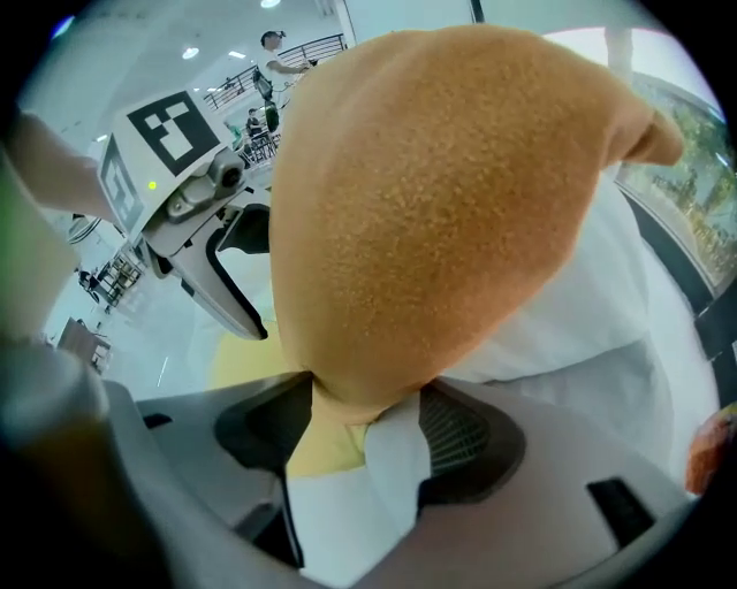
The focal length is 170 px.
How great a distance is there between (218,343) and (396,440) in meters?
0.460

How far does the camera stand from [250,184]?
0.137 metres

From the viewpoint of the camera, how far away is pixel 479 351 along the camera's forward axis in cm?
14.0

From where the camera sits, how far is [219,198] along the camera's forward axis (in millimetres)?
107

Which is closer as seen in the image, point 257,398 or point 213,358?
point 257,398

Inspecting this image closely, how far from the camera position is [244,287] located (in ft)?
1.311

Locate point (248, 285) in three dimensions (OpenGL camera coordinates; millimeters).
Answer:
(-311, 11, -402)

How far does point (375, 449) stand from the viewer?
191mm

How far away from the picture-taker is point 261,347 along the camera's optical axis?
0.323 m

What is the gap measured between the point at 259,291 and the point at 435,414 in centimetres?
46.4

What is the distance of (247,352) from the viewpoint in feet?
1.063

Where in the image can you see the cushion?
(438, 207)

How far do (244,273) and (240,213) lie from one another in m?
0.340

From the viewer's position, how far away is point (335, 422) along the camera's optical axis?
0.744 feet

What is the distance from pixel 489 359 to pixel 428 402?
0.101m

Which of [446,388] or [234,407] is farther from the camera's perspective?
[446,388]

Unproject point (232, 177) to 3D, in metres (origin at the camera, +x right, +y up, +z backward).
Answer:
(-0.108, 0.090, -0.103)

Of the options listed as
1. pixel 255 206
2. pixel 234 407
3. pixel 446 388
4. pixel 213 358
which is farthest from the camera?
pixel 213 358
